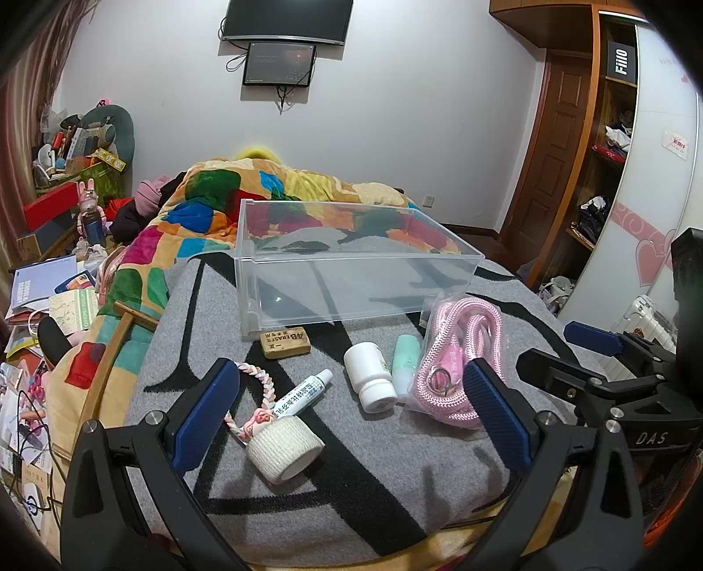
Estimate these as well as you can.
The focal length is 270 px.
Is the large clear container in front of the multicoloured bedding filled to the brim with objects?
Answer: No, the clear container appears to be empty.
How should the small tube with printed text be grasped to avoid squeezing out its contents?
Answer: Gently, by its cap.
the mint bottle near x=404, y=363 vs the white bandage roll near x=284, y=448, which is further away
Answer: mint bottle
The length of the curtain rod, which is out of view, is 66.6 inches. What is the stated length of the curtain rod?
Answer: 66.6 inches.
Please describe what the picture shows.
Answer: The picture shows a cluttered bedroom in which several small items and a clear plastic box rest on a grey and black cloth, with gripper jaws in the foreground.
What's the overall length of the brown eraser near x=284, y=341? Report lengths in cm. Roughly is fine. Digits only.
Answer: 4
